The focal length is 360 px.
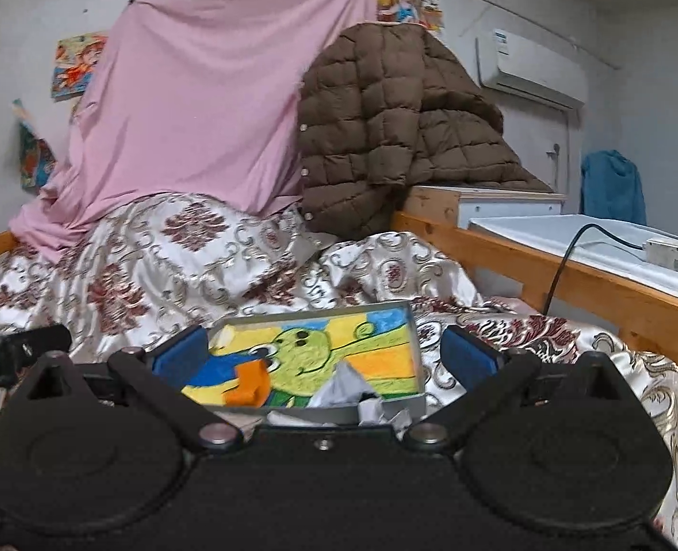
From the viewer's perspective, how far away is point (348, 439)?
5.8cm

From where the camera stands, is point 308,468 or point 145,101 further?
point 145,101

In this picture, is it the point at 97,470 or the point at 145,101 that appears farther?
the point at 145,101

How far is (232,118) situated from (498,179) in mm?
871

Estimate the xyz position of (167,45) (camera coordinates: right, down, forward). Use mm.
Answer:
(-599, -794, 928)

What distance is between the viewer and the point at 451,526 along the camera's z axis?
0.039 m

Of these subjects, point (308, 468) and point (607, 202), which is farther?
point (607, 202)

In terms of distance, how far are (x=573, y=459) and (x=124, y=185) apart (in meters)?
1.190

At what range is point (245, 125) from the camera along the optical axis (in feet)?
3.606

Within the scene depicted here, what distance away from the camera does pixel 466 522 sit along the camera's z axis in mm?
40

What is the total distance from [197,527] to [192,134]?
120.7 cm

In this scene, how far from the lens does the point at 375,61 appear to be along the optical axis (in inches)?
31.04

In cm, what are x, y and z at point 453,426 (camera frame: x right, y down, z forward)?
(2.2, 2.9, 6.0)

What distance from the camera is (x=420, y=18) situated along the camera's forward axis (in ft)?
4.297

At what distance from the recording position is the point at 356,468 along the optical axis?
0.051m

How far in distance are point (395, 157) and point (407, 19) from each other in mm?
1058

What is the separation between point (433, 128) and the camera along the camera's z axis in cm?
85.7

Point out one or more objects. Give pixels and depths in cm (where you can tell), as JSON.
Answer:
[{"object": "patterned bedspread", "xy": [147, 262], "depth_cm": 72.9}, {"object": "crumpled grey cloth", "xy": [344, 387]}, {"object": "orange sponge block", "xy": [248, 382]}]
